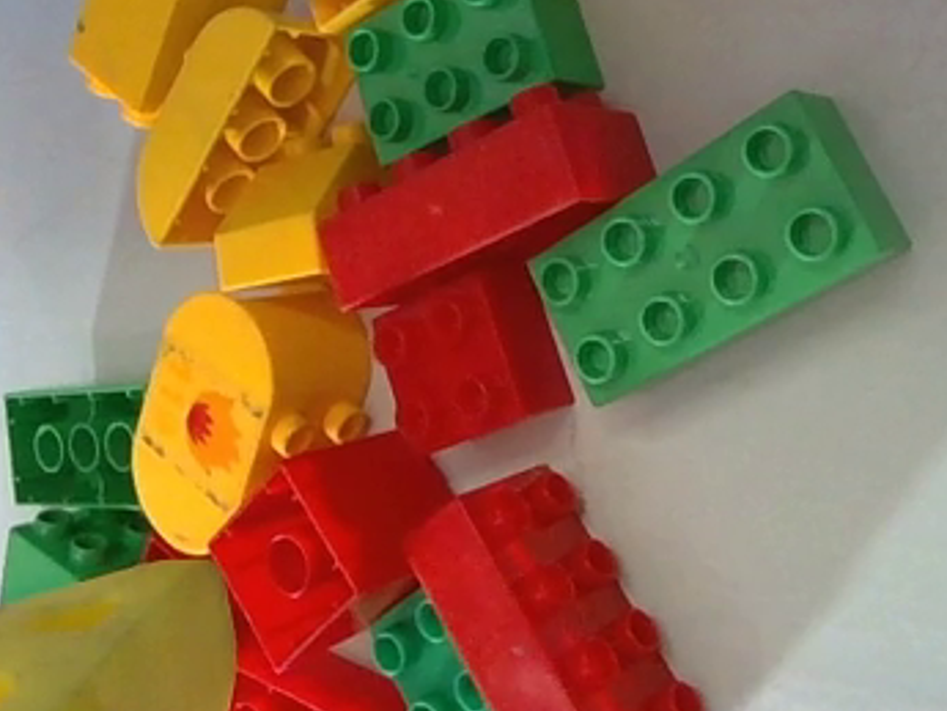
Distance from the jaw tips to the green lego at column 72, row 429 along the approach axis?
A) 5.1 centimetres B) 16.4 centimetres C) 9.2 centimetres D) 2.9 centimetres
B) 16.4 centimetres
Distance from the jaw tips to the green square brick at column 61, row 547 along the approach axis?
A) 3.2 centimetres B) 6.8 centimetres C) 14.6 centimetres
C) 14.6 centimetres
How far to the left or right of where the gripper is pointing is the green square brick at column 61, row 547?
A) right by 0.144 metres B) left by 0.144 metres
B) left by 0.144 metres
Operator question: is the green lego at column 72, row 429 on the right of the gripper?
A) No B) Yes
A) No
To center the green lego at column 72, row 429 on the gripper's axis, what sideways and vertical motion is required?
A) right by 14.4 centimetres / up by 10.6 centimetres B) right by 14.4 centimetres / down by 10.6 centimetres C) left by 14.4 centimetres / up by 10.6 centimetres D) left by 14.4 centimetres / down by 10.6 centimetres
D) left by 14.4 centimetres / down by 10.6 centimetres
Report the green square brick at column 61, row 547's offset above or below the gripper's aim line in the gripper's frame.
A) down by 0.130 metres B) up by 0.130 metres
A) down by 0.130 metres
